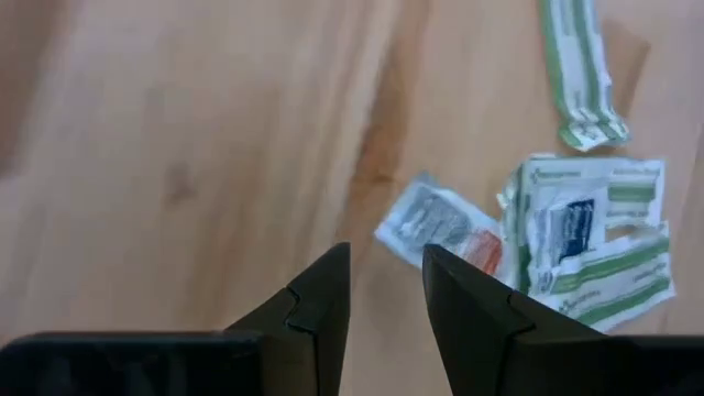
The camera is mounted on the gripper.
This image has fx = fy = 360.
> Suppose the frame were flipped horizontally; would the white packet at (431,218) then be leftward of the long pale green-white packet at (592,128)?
no
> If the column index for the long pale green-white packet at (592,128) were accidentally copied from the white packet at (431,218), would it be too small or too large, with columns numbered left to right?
too small
